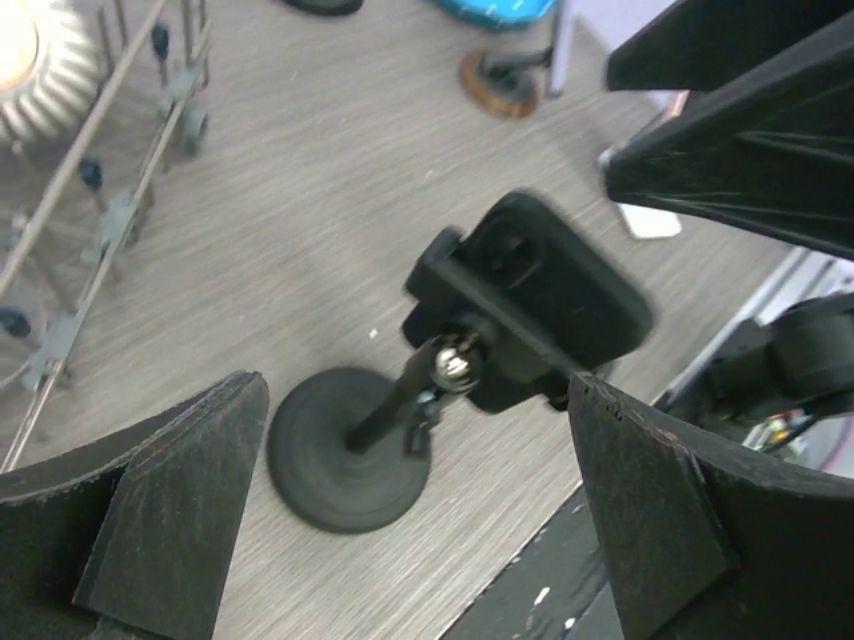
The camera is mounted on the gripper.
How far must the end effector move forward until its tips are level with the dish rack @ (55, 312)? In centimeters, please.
Roughly 8.5 cm
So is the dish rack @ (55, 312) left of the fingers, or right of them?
Left
